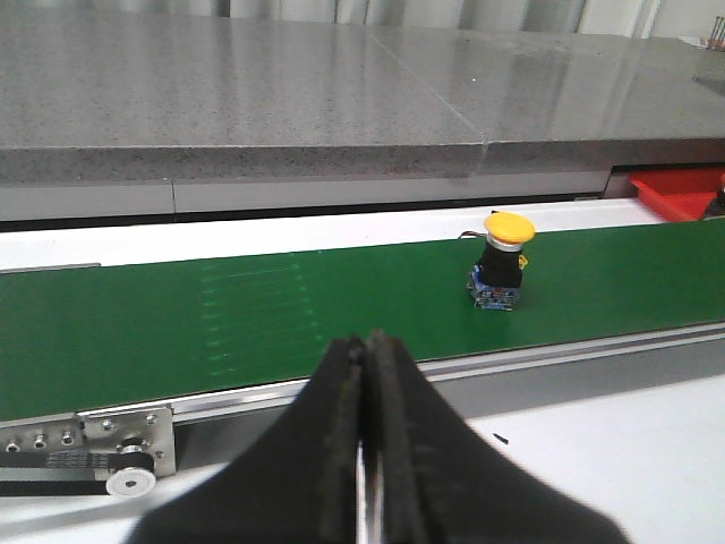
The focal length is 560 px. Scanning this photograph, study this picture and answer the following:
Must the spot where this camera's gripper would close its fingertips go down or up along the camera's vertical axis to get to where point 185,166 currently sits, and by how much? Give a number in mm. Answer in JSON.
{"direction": "up", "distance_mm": 123}

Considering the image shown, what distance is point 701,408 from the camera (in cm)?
49.9

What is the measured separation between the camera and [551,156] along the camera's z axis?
28.88 inches

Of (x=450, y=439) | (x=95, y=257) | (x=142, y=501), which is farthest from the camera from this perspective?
(x=95, y=257)

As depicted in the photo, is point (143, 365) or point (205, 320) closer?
point (143, 365)

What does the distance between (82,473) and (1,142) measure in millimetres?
379

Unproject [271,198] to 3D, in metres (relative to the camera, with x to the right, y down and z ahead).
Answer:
(-0.111, -0.060, 0.673)

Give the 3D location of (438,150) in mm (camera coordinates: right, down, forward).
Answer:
(92, -121, 683)

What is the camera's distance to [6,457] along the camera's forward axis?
1.031 feet

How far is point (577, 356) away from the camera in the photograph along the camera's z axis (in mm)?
445

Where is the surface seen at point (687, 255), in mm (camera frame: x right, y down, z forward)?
(329, 7, 573)

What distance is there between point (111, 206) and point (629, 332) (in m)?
0.537

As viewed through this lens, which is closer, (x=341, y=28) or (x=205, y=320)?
(x=205, y=320)

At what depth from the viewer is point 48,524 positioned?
0.349 m

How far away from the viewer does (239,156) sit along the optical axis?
0.621m

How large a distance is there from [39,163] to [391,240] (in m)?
0.380

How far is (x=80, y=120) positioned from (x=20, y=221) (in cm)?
12.7

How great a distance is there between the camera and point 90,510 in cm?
36.0

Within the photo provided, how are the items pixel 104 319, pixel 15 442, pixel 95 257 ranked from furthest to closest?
pixel 95 257 > pixel 104 319 > pixel 15 442

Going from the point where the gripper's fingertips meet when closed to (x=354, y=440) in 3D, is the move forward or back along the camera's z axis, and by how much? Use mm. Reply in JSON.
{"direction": "back", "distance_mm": 41}

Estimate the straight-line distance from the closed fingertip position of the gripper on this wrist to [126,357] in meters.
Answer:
0.306

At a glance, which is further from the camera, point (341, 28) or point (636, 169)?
point (341, 28)

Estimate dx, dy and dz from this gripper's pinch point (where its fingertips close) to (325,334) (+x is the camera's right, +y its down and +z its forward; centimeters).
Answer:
(-2.8, 3.1, 29.9)

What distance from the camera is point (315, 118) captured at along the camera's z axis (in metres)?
0.706

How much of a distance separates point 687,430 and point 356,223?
39.6cm

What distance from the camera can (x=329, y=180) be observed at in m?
0.676

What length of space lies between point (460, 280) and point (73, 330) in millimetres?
306
